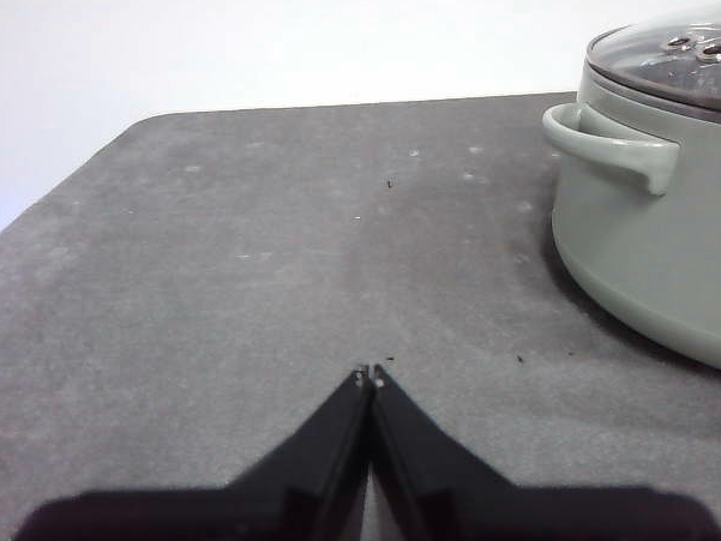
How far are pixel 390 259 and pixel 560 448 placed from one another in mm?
191

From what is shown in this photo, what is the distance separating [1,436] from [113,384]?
0.057m

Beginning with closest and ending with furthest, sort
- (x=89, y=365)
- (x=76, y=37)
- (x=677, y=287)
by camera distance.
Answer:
(x=677, y=287) < (x=89, y=365) < (x=76, y=37)

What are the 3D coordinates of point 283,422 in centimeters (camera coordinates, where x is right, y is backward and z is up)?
(-3.9, -27.8, -7.8)

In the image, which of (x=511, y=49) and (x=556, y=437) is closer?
(x=556, y=437)

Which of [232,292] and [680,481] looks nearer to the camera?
[680,481]

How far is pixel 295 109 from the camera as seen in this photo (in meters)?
0.768

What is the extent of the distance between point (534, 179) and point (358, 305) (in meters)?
0.247

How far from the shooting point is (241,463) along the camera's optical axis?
259mm

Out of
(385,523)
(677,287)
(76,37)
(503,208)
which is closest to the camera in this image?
(385,523)

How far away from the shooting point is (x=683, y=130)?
0.236 m

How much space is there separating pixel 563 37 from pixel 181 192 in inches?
21.25

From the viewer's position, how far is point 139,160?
631mm

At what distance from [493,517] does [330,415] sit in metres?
0.053

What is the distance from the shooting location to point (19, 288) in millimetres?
407

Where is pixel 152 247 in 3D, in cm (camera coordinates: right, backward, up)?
(-16.9, -44.7, 1.9)

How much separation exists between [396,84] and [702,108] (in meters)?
0.575

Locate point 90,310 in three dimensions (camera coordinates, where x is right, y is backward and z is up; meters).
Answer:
(-0.184, -0.376, -0.027)

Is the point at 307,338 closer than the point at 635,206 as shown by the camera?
No

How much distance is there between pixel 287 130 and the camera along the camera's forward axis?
68.9cm

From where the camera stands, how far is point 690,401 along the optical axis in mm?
270

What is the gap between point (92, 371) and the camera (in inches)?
12.68

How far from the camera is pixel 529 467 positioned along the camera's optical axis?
0.807ft
